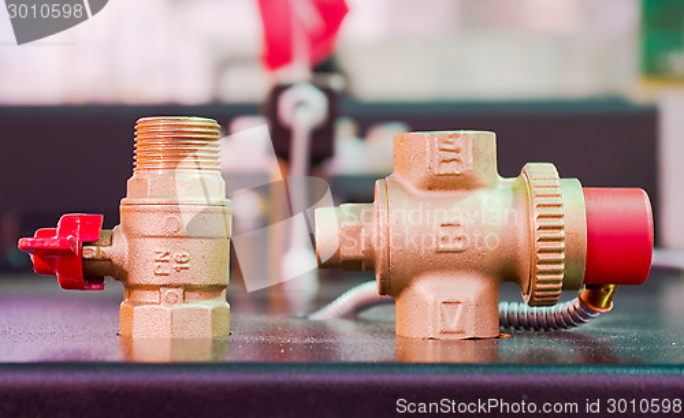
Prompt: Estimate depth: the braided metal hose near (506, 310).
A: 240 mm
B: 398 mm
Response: B

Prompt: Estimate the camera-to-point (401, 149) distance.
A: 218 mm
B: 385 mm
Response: B

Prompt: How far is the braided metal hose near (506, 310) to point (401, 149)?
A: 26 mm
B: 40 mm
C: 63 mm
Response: C

